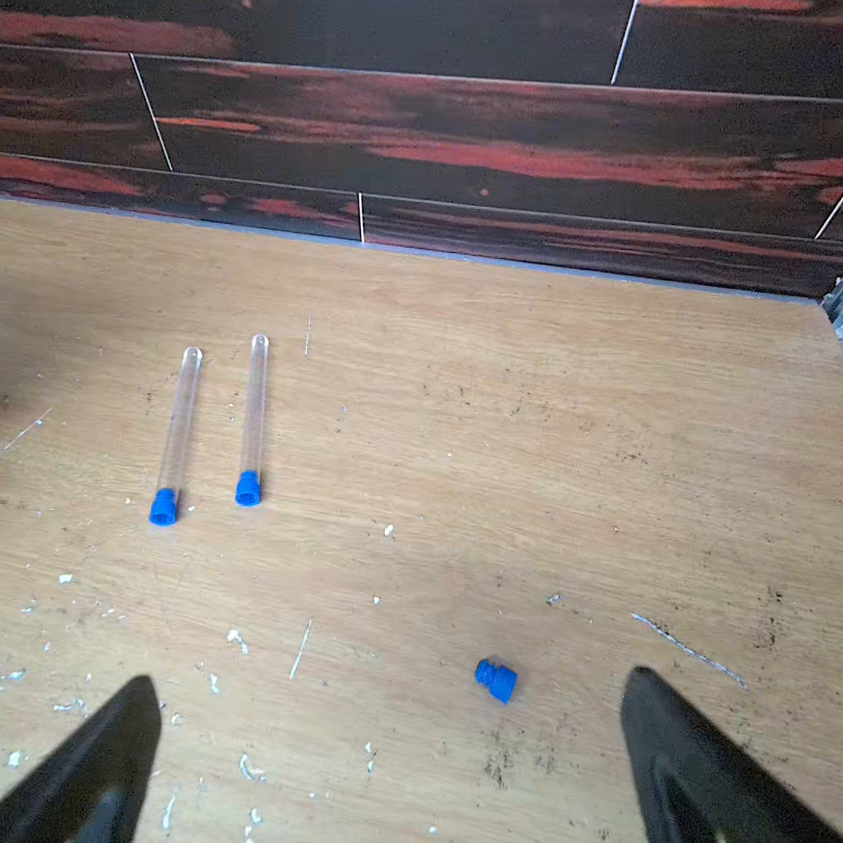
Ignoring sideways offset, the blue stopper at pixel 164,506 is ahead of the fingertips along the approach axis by 8 inches.
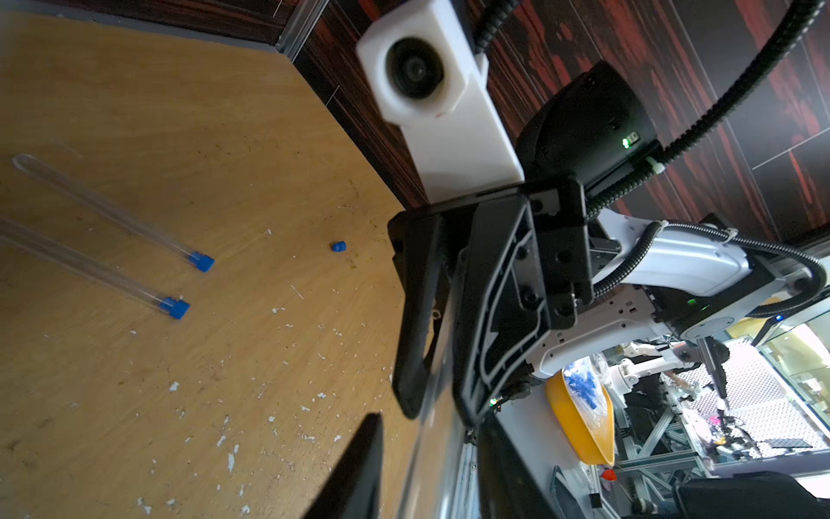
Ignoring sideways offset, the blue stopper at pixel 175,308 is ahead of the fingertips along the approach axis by 7 inches.
